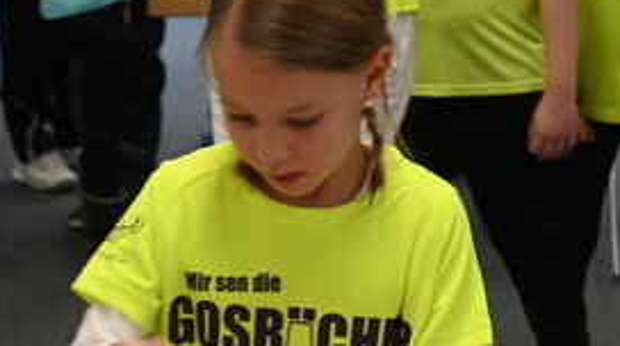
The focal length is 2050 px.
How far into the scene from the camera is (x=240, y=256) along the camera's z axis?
1.78 meters

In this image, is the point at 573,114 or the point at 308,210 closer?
the point at 308,210

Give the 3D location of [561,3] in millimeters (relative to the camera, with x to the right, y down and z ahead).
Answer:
(440, -297, 3589)

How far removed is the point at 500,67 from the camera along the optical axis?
12.0 ft

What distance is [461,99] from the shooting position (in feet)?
12.1

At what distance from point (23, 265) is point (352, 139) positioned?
13.2 ft

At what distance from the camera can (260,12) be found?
162 cm

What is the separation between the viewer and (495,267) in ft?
18.2

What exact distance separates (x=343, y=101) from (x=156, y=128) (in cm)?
426

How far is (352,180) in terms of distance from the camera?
5.83 feet

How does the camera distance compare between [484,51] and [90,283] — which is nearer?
[90,283]

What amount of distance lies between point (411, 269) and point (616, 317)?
3.31 meters

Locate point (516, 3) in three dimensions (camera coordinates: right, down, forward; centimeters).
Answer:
(37, -30, 364)

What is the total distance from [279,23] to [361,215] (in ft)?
0.74

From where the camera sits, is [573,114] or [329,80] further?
[573,114]

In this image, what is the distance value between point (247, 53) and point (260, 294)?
0.85 ft

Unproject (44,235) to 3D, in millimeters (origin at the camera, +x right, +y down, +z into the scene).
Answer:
(-769, 182, 5952)

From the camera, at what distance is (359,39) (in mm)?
1665

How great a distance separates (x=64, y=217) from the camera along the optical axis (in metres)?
6.15

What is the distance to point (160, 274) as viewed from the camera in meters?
1.79

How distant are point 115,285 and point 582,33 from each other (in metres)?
2.28
